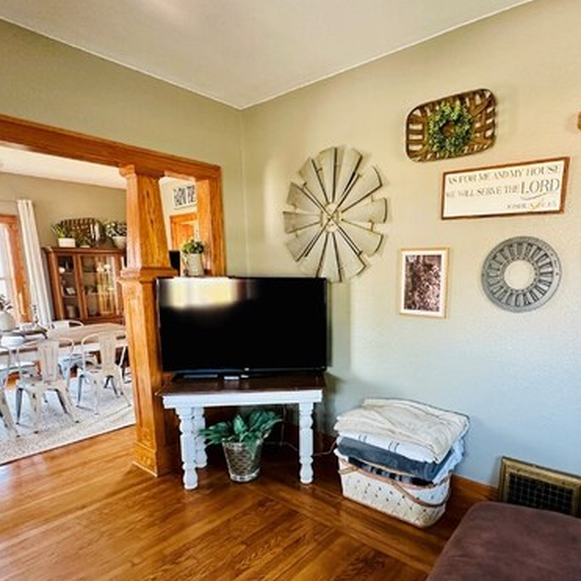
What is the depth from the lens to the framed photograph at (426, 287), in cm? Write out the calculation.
Edge pixels: (424, 249), (424, 316)
Physical size parallel to the image plane ≈ 38.8 cm
Apparent size = 316 − 249 = 67 px
Focal length ≈ 390 px
Distance from the camera = focal length × physical size / apparent size = 390 × 38.8 / 67 = 225.9 cm
